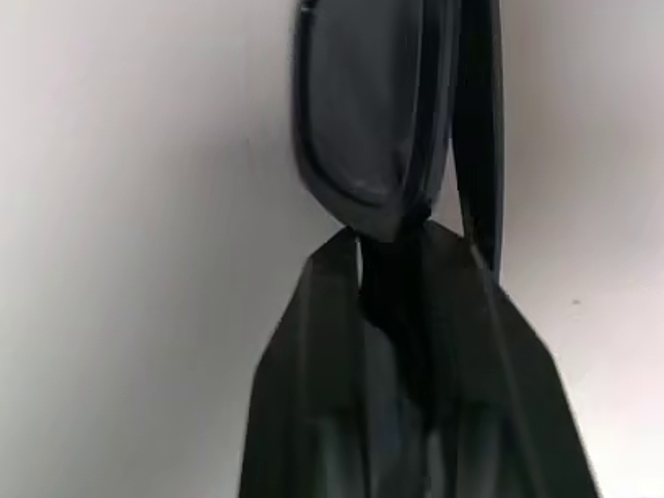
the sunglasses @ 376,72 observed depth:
11.5 centimeters
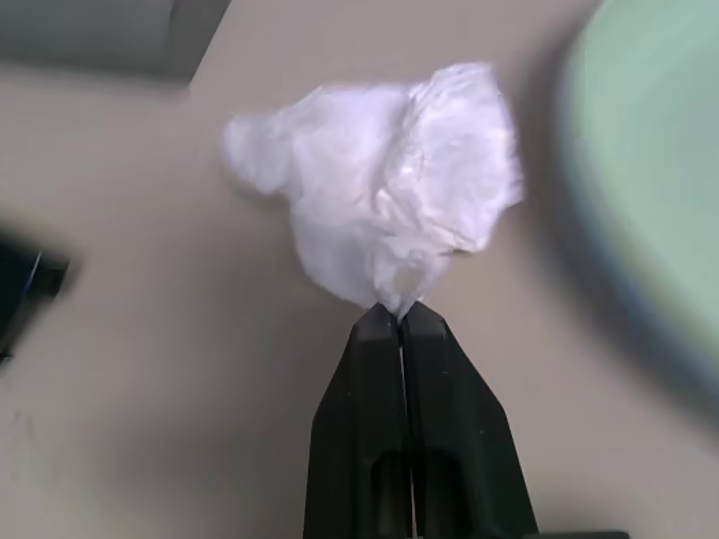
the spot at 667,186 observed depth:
15.7 centimeters
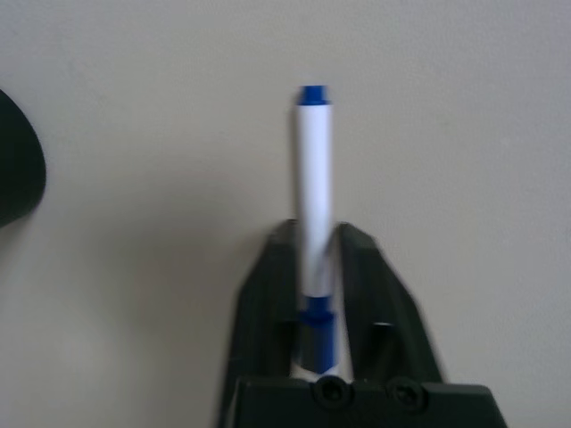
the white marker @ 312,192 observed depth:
12.3 centimeters
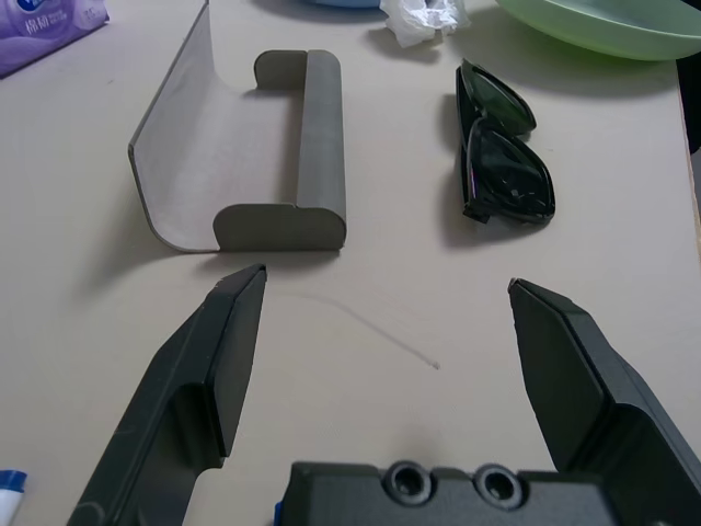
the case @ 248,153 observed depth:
25.4 centimeters
